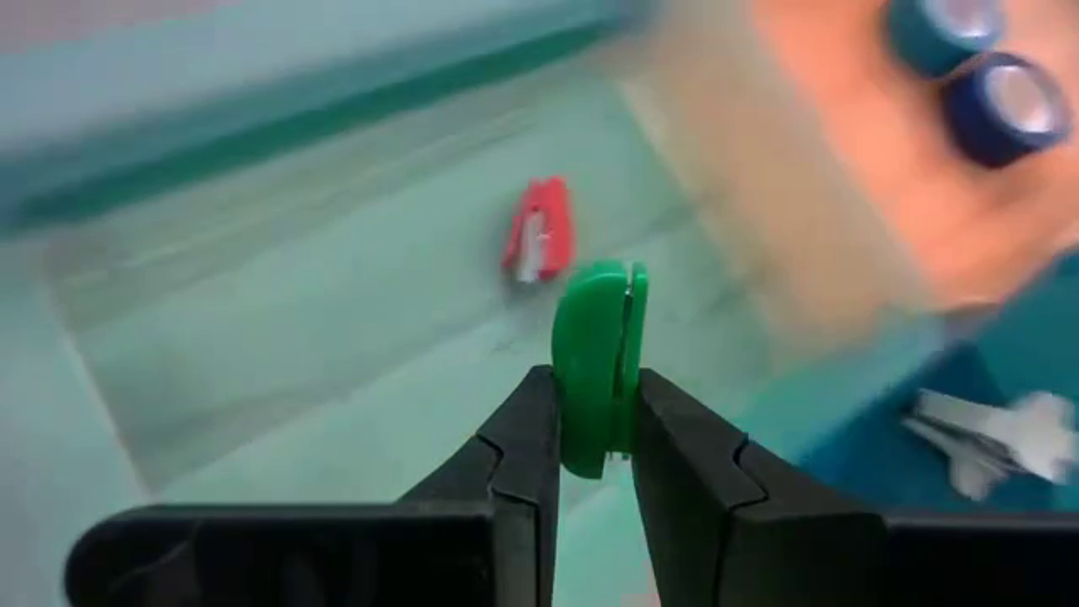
Q: How much length does the small green plastic staple remover have, in centimetres? No need to be exact.
A: 4
Q: Determine whether the small green plastic staple remover is narrower than 3cm. Write 1 for yes and 0 for no.
A: 1
Q: Where along the depth axis is the pale green tray, counting from the camera, in centimetres? No need to be exact.
A: 19
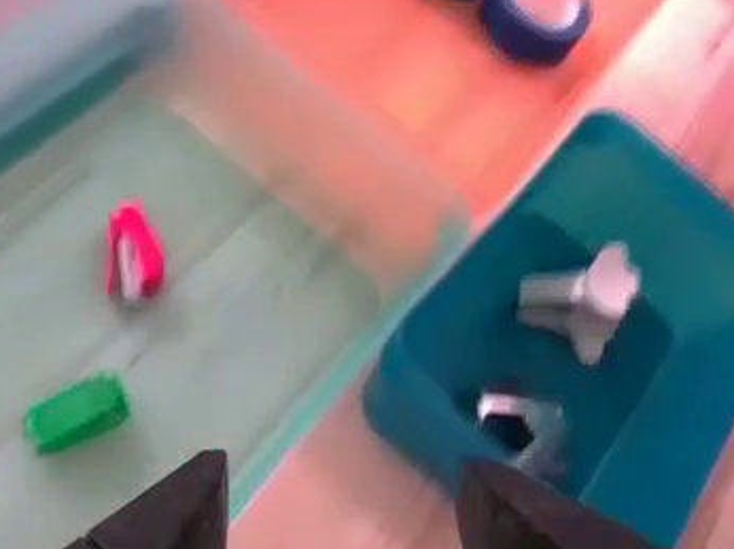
Q: How much length does the small green block have, in centimetres? No need to be exact.
A: 4
Q: Determine whether the small green block is narrower than 0.89cm. Write 1 for yes and 0 for no.
A: 0
Q: Where along the depth axis is the small green block, counting from the camera, in centimetres? No need to be exact.
A: 26
